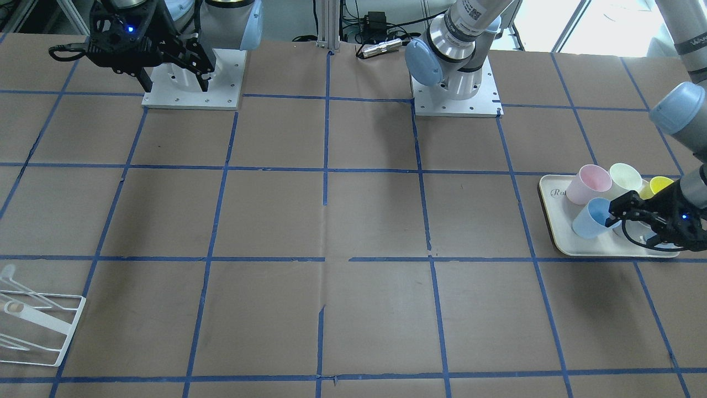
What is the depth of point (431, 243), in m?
0.88
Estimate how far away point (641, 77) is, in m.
1.20
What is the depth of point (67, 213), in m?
0.88
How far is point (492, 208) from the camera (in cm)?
94.1
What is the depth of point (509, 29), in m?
2.26
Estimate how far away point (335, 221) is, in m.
0.90
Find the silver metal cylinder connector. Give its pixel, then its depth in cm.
(392, 45), 118.0 cm
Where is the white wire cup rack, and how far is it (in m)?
(62, 311), 0.770 m
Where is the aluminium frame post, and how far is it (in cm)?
(328, 10), 108.5 cm
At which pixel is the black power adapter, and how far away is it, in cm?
(376, 20), 227.3 cm
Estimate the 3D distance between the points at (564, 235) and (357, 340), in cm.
54.4
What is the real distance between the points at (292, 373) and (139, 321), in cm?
32.5
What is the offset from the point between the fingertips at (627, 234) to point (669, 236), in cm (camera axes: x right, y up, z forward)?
3.3, 0.0, -6.9
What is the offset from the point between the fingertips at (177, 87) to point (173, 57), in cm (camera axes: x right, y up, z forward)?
2.9, 2.0, -7.5
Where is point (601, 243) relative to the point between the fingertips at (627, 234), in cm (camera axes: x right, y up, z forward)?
0.7, -3.0, 9.6
